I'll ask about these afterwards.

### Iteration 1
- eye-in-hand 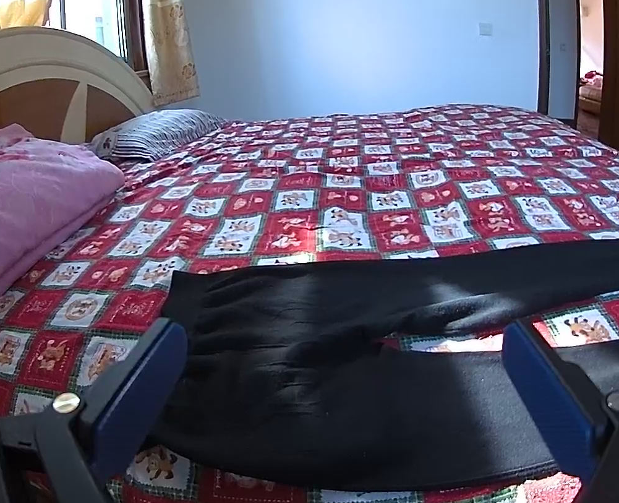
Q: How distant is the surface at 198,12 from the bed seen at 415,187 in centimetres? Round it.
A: about 217 centimetres

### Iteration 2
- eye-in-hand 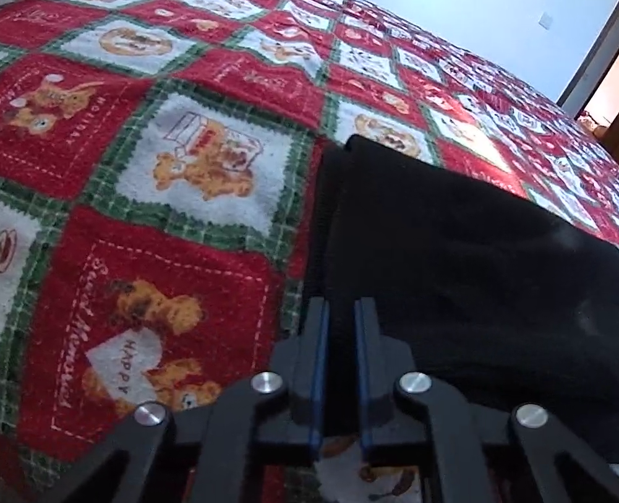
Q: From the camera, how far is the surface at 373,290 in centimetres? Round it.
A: about 14 centimetres
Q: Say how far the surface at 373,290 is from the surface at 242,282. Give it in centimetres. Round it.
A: about 5 centimetres

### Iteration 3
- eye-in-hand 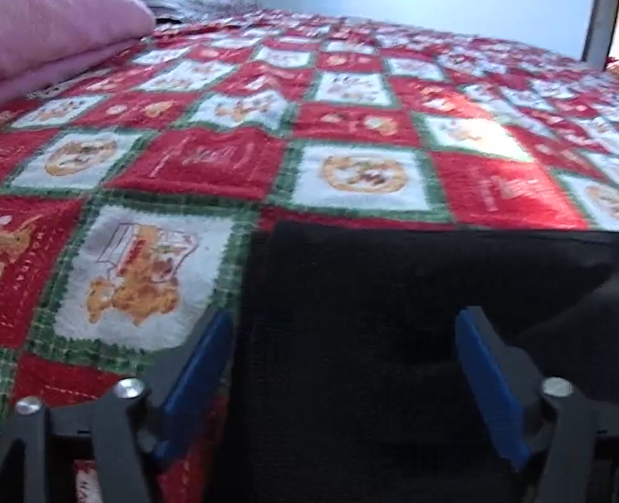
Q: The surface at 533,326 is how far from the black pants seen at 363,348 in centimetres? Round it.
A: about 7 centimetres
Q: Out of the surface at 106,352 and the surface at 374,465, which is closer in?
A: the surface at 374,465
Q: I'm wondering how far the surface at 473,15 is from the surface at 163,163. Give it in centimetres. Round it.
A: about 239 centimetres
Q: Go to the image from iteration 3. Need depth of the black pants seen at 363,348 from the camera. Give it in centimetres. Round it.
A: about 11 centimetres

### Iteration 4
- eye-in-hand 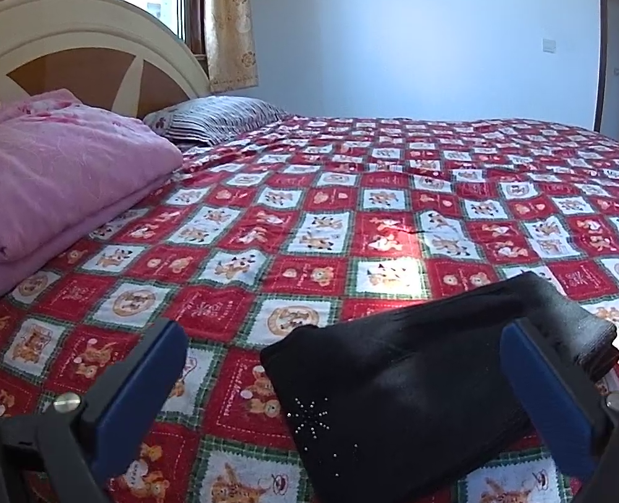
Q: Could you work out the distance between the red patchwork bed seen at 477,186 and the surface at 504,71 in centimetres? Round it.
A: about 187 centimetres
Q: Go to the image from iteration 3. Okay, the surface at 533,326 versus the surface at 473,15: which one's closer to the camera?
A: the surface at 533,326
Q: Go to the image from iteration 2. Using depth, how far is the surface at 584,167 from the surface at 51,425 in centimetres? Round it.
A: about 80 centimetres
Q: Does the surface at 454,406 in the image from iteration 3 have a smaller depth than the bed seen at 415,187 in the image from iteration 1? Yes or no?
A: yes
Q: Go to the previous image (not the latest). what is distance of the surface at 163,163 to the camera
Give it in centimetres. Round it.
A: about 21 centimetres
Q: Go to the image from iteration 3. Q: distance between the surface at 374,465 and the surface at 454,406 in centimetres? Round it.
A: about 3 centimetres
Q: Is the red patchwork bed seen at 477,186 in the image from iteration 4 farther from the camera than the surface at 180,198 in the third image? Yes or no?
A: yes
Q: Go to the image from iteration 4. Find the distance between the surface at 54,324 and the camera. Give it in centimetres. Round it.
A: about 37 centimetres
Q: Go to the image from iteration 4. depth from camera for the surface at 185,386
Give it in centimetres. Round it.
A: about 31 centimetres
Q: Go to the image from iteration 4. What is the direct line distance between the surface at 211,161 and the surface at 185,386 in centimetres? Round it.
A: about 70 centimetres
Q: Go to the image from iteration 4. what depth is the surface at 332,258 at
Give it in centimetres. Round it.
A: about 49 centimetres
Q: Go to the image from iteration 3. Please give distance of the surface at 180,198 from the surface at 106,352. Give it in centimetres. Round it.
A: about 9 centimetres
